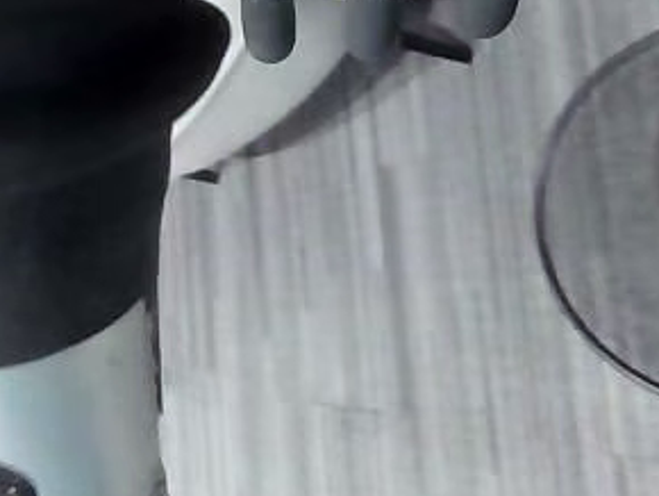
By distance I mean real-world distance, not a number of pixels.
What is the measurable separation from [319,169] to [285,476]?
512mm

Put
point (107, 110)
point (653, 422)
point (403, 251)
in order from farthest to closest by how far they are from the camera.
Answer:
point (403, 251) > point (653, 422) > point (107, 110)

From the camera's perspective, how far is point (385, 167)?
954 mm

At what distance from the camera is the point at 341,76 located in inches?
39.97

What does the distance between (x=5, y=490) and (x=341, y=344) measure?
0.990m

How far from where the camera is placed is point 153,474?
7.3 centimetres

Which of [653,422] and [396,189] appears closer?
[653,422]

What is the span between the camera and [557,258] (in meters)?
0.534

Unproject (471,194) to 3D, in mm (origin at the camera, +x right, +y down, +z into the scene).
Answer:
(171, -67, 843)

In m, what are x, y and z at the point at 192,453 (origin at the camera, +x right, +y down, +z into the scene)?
(-0.283, 0.412, 1.425)

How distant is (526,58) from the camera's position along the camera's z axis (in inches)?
30.33

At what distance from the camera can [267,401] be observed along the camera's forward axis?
1.204m

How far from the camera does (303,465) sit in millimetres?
1131

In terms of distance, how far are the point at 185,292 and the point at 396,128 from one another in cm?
69.1

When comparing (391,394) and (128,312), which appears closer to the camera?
(128,312)

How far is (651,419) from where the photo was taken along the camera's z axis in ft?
2.295

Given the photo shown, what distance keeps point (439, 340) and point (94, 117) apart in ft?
2.857

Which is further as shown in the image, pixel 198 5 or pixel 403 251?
pixel 403 251

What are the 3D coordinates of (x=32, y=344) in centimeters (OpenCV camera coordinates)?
(-2.5, 0.8, 5.6)

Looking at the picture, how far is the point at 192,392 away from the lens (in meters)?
1.420

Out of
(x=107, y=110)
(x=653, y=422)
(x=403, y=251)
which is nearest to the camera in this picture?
(x=107, y=110)

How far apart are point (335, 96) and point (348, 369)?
40.7 cm

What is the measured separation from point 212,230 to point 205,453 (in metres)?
0.437
